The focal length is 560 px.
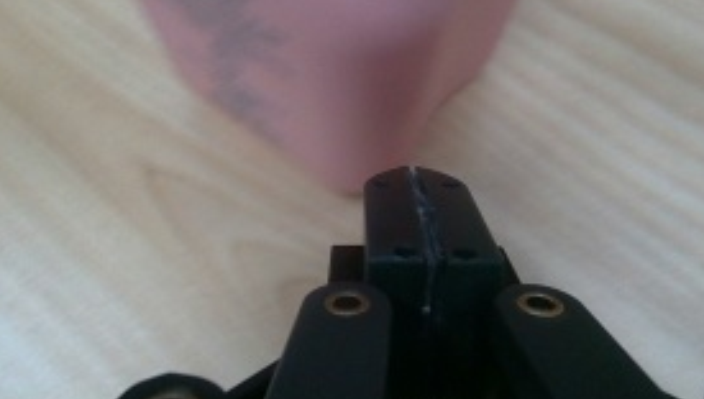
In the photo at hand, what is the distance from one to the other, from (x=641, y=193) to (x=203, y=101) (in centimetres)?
11.5

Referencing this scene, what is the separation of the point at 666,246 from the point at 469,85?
63mm

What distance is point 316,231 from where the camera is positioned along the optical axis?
0.135m

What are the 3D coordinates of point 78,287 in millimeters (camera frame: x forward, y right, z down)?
(130, -64, 21)

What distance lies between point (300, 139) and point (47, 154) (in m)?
0.069

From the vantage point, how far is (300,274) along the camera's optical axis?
0.131 meters

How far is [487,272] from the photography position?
77 mm

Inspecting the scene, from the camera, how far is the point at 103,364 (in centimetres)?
12.4

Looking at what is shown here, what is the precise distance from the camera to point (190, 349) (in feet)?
0.409

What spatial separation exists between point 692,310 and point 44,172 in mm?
161

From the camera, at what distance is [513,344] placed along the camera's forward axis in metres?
0.067

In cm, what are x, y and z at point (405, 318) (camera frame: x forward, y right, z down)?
(7.9, 0.8, 1.7)

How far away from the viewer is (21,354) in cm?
12.5

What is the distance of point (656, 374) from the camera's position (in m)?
0.123

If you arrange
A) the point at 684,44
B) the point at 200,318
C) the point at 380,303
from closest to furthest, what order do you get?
the point at 380,303, the point at 200,318, the point at 684,44

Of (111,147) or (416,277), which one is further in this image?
(111,147)

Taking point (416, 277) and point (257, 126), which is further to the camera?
point (257, 126)
